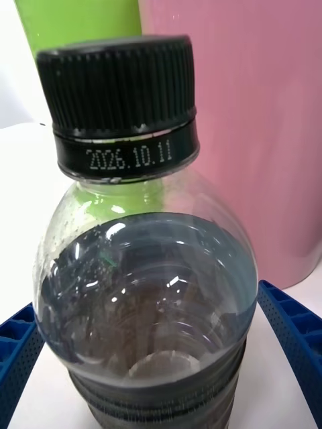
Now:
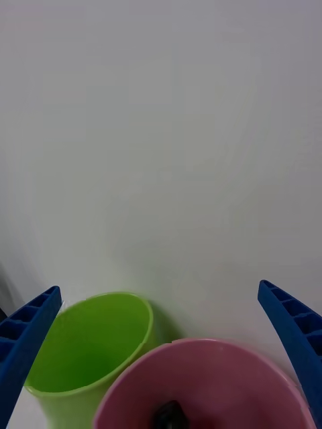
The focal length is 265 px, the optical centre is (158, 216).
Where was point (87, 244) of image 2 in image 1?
out of view
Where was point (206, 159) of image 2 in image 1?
out of view
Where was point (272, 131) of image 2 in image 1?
out of view
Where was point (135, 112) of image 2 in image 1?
out of view
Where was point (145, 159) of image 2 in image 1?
out of view
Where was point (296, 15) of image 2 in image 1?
out of view
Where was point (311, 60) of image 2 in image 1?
out of view
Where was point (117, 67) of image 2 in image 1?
out of view
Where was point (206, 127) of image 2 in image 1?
out of view
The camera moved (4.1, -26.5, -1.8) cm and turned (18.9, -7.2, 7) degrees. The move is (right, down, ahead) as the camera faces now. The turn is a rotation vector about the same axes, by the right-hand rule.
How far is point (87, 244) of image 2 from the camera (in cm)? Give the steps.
In image 1: out of view, so can't triangulate
Depth by eye ≈ 44.2 cm
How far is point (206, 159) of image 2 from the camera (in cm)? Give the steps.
In image 1: out of view, so can't triangulate
Depth by eye ≈ 21.7 cm
